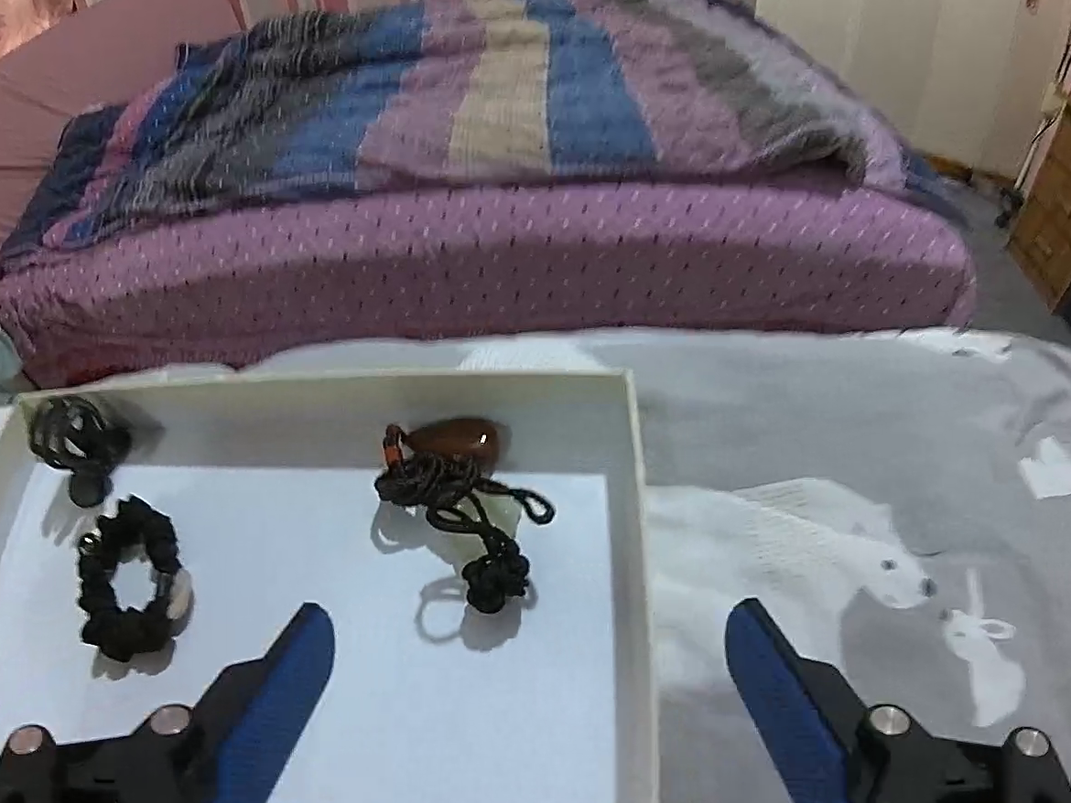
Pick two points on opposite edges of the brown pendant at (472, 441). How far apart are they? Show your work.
Actual size ≈ 3.2 cm
Endpoints: (424, 426), (501, 451)
Size in pixels = √((501 − 424)² + (451 − 426)²) = 81 px
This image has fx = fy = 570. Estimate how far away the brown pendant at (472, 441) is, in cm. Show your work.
Distance = focal length × actual size / size in pixels = 570 × 3.2 / 81 = 22.5 cm
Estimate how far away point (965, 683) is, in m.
0.154
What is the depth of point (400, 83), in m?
1.017
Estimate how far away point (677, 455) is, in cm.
22.1
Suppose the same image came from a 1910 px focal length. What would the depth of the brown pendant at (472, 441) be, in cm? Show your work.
Distance = focal length × actual size / size in pixels = 1910 × 3.2 / 81 = 75.5 cm
